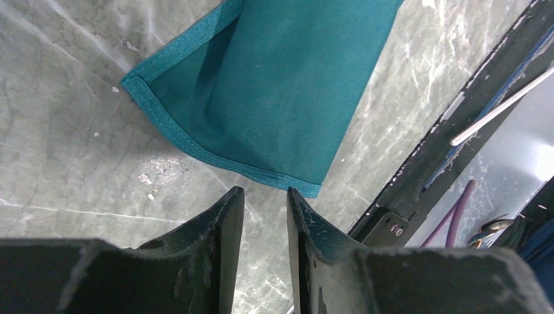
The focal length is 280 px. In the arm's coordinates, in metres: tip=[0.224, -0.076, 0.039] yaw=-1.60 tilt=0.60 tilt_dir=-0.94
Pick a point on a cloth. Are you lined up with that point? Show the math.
Cloth: pixel (247, 91)
Going straight down, the gripper lands at: (259, 185)
Offset right in the image ≈ -0.003 m
Offset up in the image ≈ 0.052 m
Image right, in the arm's axes = (cos(yaw), sin(yaw)) = (cos(-1.60), sin(-1.60)) = (-0.029, -1.000)
Image up, in the arm's axes = (-sin(yaw), cos(yaw)) = (1.000, -0.029)
Move = offset right * image right + offset up * image up = -0.003 * (-0.029, -1.000) + 0.052 * (1.000, -0.029) = (0.052, 0.001) m
Target = tip + move = (0.224, -0.076) + (0.052, 0.001) = (0.276, -0.075) m
Length of the move = sqrt(0.052^2 + 0.001^2) = 0.052 m
Lined up (within 0.02 m)? 0.052 >= 0.02, so no
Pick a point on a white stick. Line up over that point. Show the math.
White stick: pixel (460, 139)
Going straight down, the gripper lands at: (259, 185)
Offset right in the image ≈ 0.235 m
Offset up in the image ≈ -0.035 m, ignoring height (the point only appears above the landing spot because of the viewpoint)
Image right, in the arm's axes = (cos(yaw), sin(yaw)) = (cos(-1.60), sin(-1.60)) = (-0.029, -1.000)
Image up, in the arm's axes = (-sin(yaw), cos(yaw)) = (1.000, -0.029)
Move = offset right * image right + offset up * image up = 0.235 * (-0.029, -1.000) + (-0.035) * (1.000, -0.029) = (-0.042, -0.234) m
Target = tip + move = (0.224, -0.076) + (-0.042, -0.234) = (0.182, -0.310) m
Length of the move = sqrt((-0.042)^2 + (-0.234)^2) = 0.238 m
Already lined up (within 0.02 m)? 0.238 >= 0.02, so no
